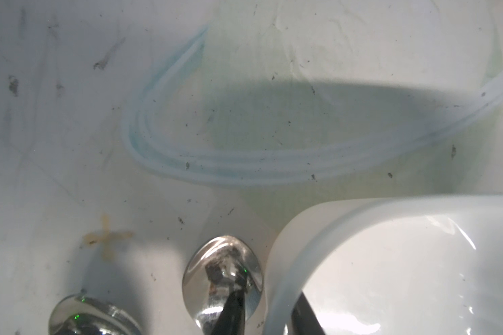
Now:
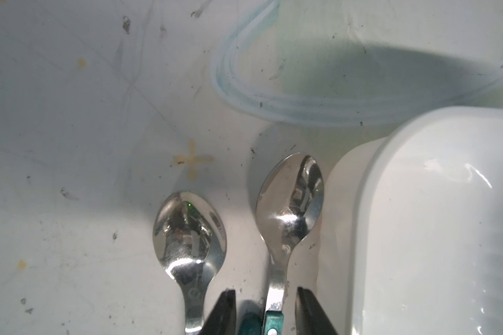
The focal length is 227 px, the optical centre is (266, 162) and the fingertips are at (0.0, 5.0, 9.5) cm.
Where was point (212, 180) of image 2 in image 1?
[133, 259]
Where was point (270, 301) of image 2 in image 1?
out of view
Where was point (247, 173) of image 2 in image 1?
[176, 248]
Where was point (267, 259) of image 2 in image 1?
out of view
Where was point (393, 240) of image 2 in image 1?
[357, 312]
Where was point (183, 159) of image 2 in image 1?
[96, 238]
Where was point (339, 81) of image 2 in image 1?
[283, 129]
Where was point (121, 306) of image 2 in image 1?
out of view
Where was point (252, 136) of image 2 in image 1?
[179, 204]
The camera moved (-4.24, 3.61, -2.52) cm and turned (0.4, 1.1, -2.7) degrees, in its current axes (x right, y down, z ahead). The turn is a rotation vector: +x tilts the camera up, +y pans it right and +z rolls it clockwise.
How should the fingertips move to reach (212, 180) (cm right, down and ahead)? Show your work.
Same point in image 1: (133, 259)
Lens distortion: small
Without the rotation = (133, 259) rotated by (-0.4, -1.1, 2.7) degrees = (122, 255)
Shift in x = 122 − 212 = -90 px
Pixels from centre = 122 − 266 = -144 px
Depth = (focal length × move right − pixels from centre × move ahead) ÷ shift = (227 × (-4.24) − (-144) × (-2.52)) ÷ (-90) = (-962.48 − 362.88) ÷ (-90) = -1325.36 ÷ (-90) = 14.7 cm
Right of the camera = (x − centre x) × depth ÷ focal length = (212 − 266) × 14.7 ÷ 227 = -3.5 cm
Down from the camera = (y − centre y) × depth ÷ focal length = (180 − 162) × 14.7 ÷ 227 = 1.2 cm
From the fingertips = (right, down, depth) − fingertips = (-3.5, 1.2, 14.7) − (0.0, 5.0, 9.5) = (-3.5, -3.8, 5.2) cm
Would the fingertips close on that exact spot? no
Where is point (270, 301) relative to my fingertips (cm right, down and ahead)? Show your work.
Same point in image 1: out of view, so can't triangulate
Estimated depth ≈ 15.4 cm
Right of the camera ≈ 0.3 cm
Down from the camera ≈ 8.8 cm
From the fingertips = (right, down, depth) − fingertips = (0.3, 8.8, 15.4) − (0.0, 5.0, 9.5) = (0.3, 3.8, 5.9) cm
Would the fingertips close on that exact spot? no
